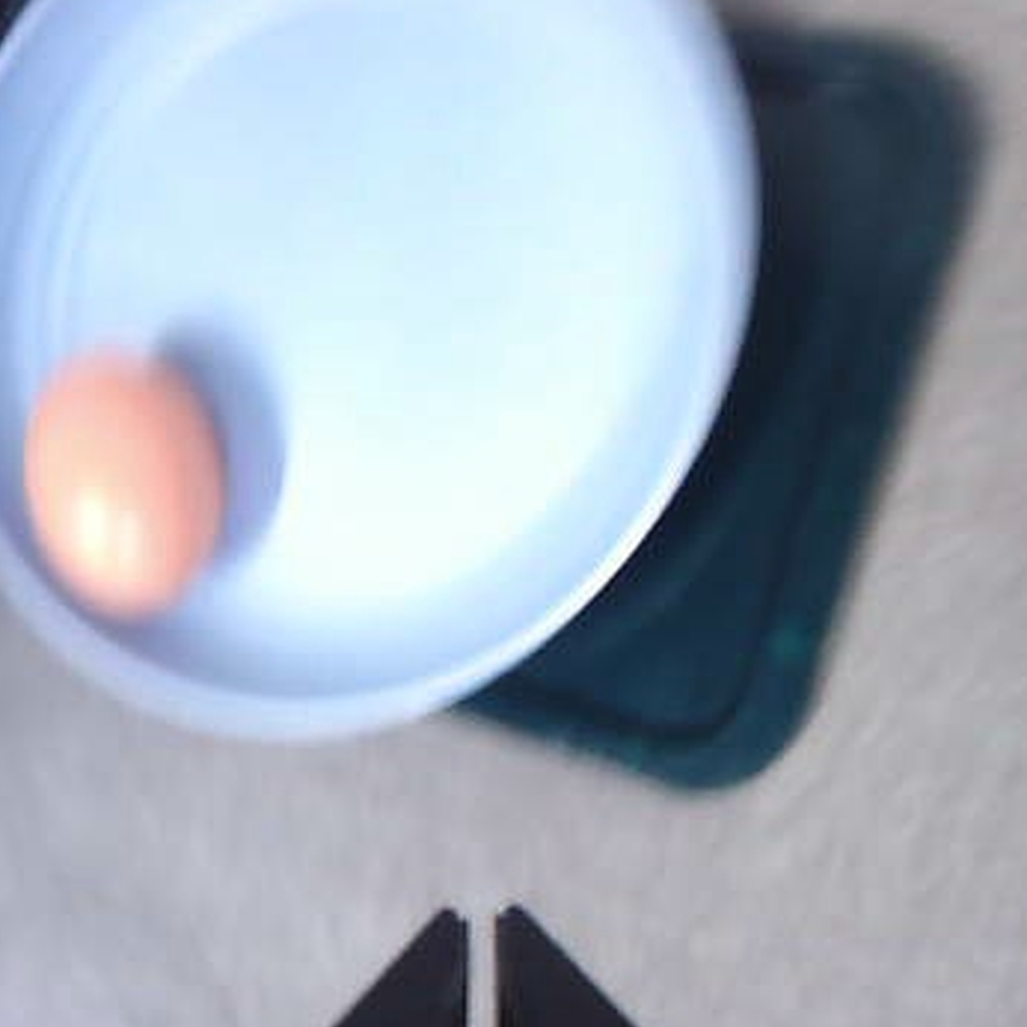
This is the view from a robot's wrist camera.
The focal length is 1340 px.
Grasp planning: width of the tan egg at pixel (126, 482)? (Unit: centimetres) About 4.4 cm.
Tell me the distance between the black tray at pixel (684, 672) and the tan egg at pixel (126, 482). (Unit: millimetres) About 128 mm.
